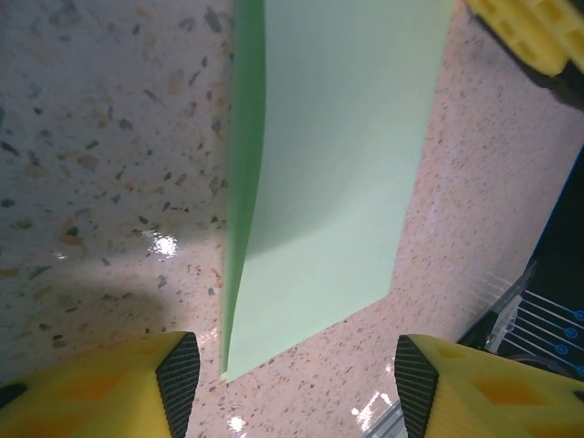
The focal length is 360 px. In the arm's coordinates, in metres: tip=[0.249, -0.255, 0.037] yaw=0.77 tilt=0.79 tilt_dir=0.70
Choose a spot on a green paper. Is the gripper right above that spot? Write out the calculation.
Green paper: pixel (353, 66)
Going straight down, the gripper lands at: (234, 297)
Error right in the image: about 0.049 m
Error up in the image: about 0.062 m
Image right, in the arm's axes = (cos(yaw), sin(yaw)) = (cos(0.77), sin(0.77)) = (0.718, 0.696)
Image up, in the arm's axes = (-sin(yaw), cos(yaw)) = (-0.696, 0.718)
Move = error right * image right + error up * image up = 0.049 * (0.718, 0.696) + 0.062 * (-0.696, 0.718) = (-0.008, 0.079) m
Target = tip + move = (0.249, -0.255) + (-0.008, 0.079) = (0.241, -0.176) m
Distance to move = sqrt((-0.008)^2 + 0.079^2) = 0.079 m
Lined up (within 0.02 m)? 0.079 >= 0.02, so no
